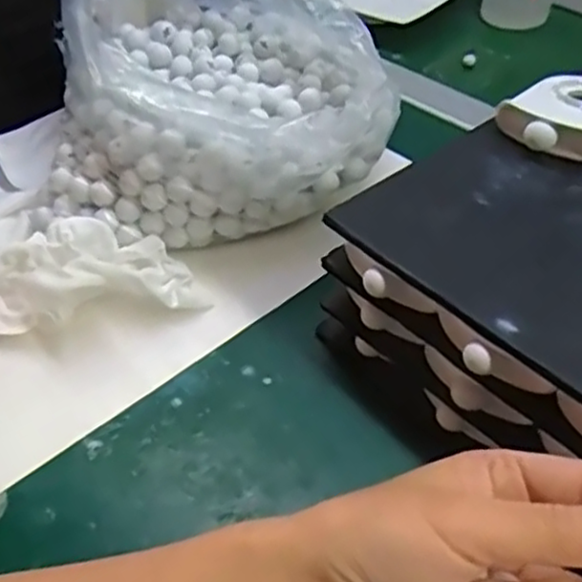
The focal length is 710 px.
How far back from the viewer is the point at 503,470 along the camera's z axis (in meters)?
0.259

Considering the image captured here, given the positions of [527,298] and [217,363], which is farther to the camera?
[217,363]

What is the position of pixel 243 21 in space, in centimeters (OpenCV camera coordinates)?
(-3.7, -20.7, 54.3)

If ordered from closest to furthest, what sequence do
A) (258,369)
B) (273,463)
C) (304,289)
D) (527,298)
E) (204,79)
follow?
(527,298), (273,463), (258,369), (304,289), (204,79)

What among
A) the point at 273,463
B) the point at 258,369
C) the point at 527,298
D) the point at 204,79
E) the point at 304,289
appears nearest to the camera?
the point at 527,298

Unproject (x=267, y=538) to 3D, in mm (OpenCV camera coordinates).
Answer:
(-8, 86, 245)

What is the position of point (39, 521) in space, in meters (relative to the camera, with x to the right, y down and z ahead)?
(-0.117, 0.107, 0.322)

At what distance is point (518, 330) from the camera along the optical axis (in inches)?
11.77

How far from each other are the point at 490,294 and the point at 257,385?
13.6cm

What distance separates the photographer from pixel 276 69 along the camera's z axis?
19.79 inches

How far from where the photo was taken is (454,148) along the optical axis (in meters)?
0.399

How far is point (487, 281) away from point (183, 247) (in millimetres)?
203

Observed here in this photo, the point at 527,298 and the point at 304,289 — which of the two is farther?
the point at 304,289

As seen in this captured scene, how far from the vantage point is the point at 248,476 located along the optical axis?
34.4cm

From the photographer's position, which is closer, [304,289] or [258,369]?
[258,369]

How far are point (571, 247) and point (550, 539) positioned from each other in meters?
0.157

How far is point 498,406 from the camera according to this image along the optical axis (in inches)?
12.98

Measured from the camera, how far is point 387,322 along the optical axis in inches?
14.42

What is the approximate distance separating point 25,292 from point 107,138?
0.353 feet

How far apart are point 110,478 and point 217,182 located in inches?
7.08

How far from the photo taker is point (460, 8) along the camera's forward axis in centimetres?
71.5

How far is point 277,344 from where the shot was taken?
0.408 m

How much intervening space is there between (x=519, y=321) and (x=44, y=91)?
1.321 feet
